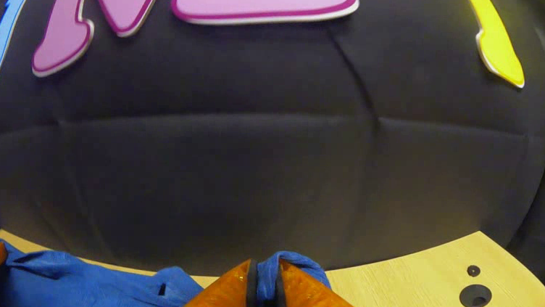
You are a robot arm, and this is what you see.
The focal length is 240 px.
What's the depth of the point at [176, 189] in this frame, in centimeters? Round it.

21

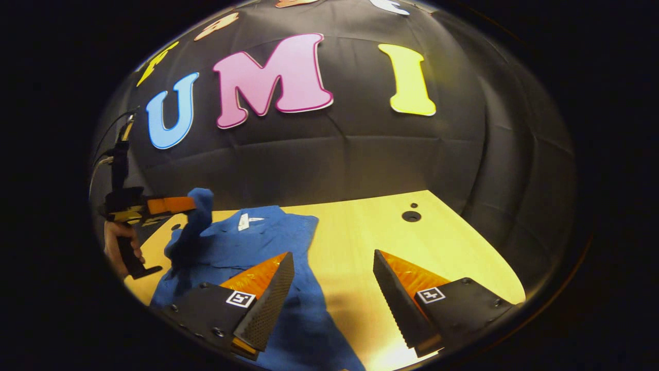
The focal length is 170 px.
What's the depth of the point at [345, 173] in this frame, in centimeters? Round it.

48

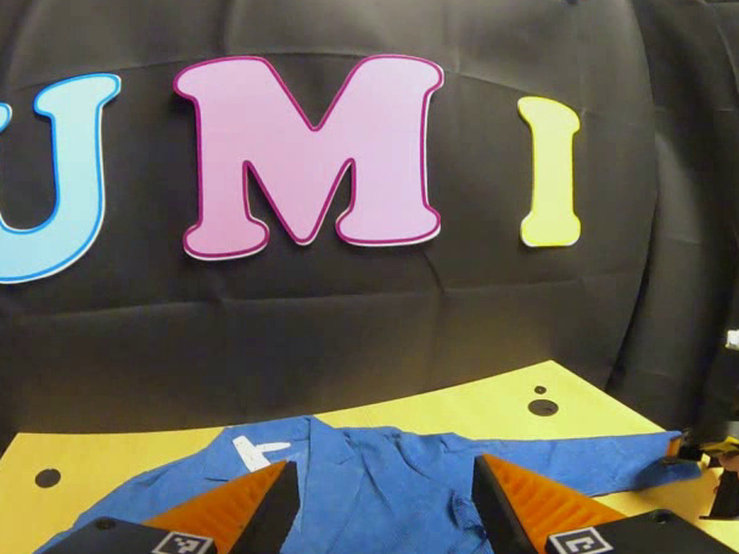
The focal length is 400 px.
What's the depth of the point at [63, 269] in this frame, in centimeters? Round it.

42

